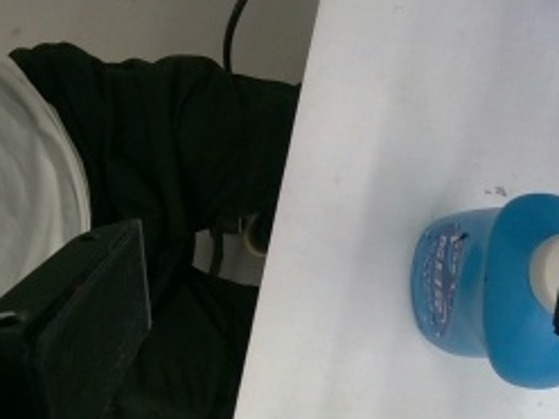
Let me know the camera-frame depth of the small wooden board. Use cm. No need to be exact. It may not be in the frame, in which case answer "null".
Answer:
null
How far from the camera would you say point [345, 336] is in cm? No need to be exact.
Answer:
I'd estimate 35 centimetres.
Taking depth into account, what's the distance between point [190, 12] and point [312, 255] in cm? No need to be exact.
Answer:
About 91 centimetres apart.
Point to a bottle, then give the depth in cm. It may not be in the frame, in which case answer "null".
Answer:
[476, 284], 22 centimetres
